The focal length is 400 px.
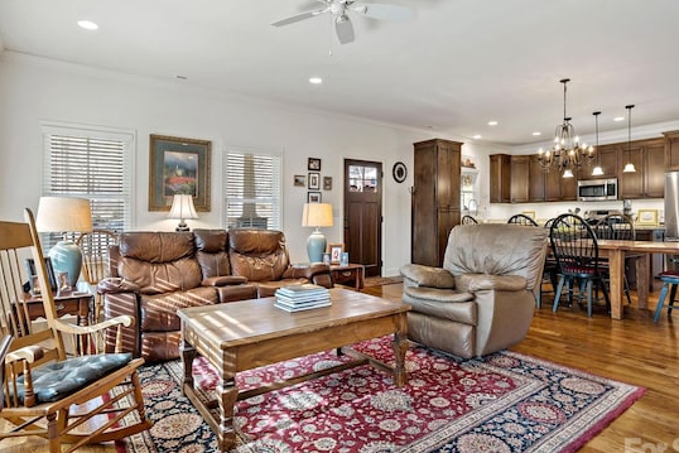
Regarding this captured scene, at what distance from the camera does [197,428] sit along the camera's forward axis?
79.9 inches

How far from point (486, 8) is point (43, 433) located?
12.5 ft

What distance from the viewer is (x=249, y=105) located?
5.62 metres

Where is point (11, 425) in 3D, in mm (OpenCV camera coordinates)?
(-1767, 1079, 2149)

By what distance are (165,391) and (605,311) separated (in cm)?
461

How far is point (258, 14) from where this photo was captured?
334 centimetres

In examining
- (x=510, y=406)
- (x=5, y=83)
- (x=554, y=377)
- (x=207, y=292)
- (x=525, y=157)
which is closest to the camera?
(x=510, y=406)

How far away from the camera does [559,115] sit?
20.9ft

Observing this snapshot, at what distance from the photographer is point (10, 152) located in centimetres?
415

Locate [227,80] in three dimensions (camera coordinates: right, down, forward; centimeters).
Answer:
(-134, -176, 490)

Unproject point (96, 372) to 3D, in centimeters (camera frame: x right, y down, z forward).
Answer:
(-104, 63, 171)

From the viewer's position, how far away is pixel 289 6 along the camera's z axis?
10.7ft

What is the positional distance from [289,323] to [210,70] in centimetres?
352

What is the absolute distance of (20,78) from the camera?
421 cm

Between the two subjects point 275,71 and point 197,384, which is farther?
point 275,71

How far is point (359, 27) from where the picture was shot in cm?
349

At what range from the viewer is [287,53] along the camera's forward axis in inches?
161

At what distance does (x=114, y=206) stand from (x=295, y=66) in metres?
2.66

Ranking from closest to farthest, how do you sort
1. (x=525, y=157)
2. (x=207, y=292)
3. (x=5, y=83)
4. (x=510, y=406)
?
1. (x=510, y=406)
2. (x=207, y=292)
3. (x=5, y=83)
4. (x=525, y=157)

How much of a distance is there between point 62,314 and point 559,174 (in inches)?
341

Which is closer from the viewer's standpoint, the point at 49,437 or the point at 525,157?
the point at 49,437

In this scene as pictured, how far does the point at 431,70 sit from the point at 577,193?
5.27 m

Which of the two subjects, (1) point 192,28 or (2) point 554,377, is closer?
(2) point 554,377
